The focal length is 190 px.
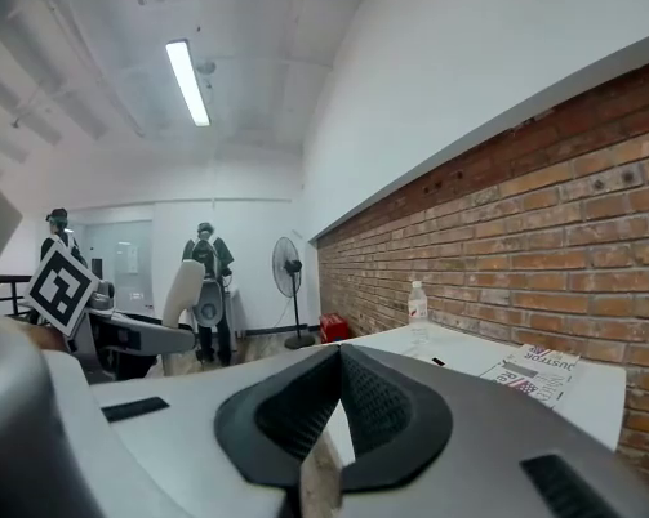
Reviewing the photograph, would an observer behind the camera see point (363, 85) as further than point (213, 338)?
No

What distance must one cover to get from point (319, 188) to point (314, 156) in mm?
561

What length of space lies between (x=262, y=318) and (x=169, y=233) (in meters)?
1.938

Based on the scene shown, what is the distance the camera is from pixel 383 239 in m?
1.204

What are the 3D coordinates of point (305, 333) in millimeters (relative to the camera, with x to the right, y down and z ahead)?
(-300, 1123, 2868)

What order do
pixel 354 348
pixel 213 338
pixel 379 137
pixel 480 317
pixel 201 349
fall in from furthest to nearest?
pixel 213 338 > pixel 201 349 > pixel 379 137 > pixel 480 317 > pixel 354 348

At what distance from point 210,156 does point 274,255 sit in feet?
6.531

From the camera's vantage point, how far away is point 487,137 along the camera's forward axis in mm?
439

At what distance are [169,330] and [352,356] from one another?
8.23 inches

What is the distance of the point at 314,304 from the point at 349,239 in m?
1.629

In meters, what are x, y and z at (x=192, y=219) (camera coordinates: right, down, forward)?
(-2.024, -0.582, 2.682)

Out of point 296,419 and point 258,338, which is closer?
point 296,419

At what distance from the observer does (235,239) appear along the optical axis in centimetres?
284.3

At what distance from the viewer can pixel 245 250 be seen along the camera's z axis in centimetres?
287.3

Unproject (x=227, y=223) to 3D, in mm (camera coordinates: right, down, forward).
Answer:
(-1486, -531, 2821)

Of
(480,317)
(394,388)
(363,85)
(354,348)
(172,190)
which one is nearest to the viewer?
(394,388)

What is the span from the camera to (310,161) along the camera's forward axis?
2.575 m

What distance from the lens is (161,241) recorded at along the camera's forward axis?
2542 millimetres

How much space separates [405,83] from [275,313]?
3.011 metres

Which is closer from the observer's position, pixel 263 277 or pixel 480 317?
pixel 480 317

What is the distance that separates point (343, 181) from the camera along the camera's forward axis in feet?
4.671

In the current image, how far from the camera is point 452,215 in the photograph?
0.690 m

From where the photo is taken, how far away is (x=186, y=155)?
8.696ft
